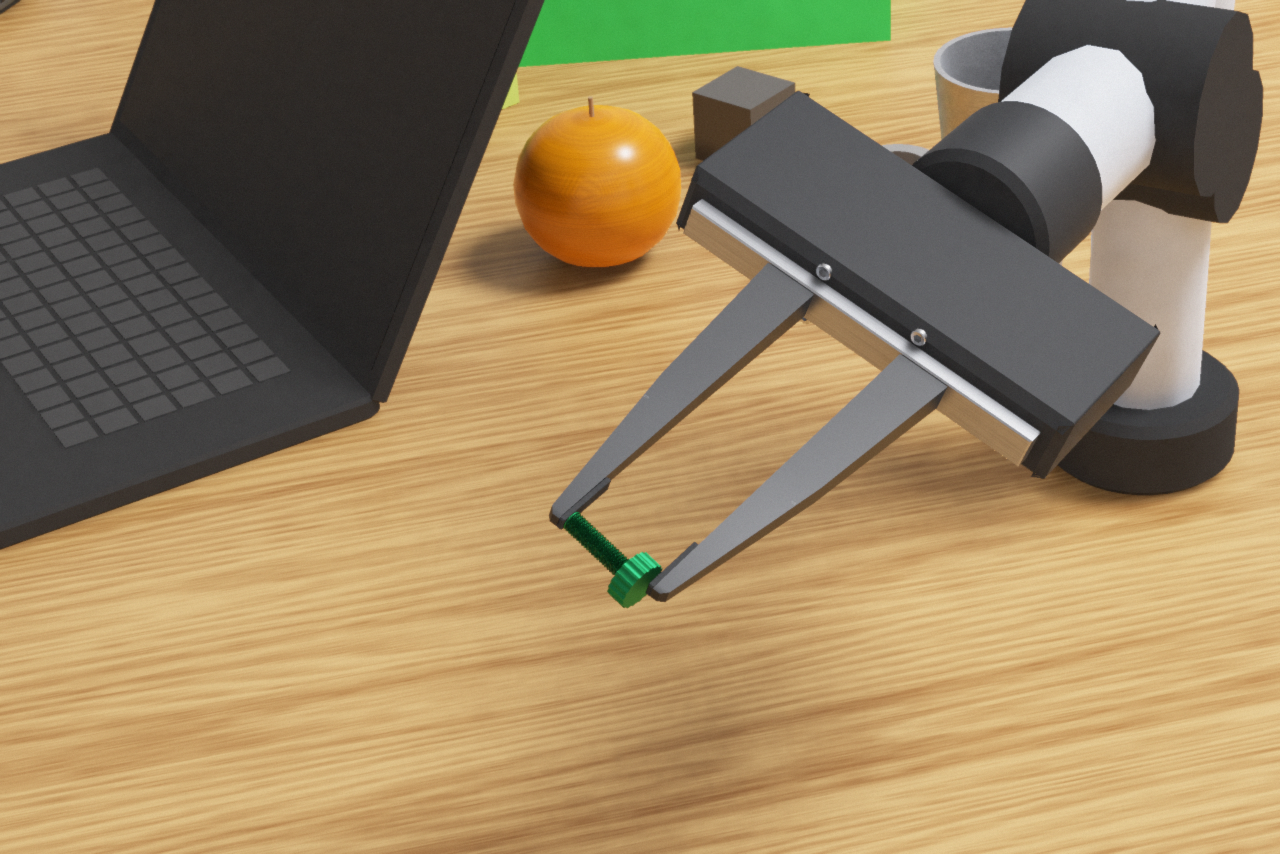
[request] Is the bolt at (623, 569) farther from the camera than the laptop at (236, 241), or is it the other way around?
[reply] the laptop
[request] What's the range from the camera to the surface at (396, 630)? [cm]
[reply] Estimated at 98.8 centimeters.
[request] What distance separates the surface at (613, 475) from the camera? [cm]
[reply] I'd say 64.5 centimeters.
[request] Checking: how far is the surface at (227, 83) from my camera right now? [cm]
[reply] About 127.1 centimeters from the camera.
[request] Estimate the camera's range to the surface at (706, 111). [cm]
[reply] Roughly 130.5 centimeters from the viewpoint.
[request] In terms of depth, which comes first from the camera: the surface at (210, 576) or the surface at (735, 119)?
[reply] I'd say the surface at (210, 576).
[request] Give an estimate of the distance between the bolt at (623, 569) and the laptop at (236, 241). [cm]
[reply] It comes to 67.0 centimeters.
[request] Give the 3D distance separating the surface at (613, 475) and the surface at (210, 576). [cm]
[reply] approx 42.4 centimeters
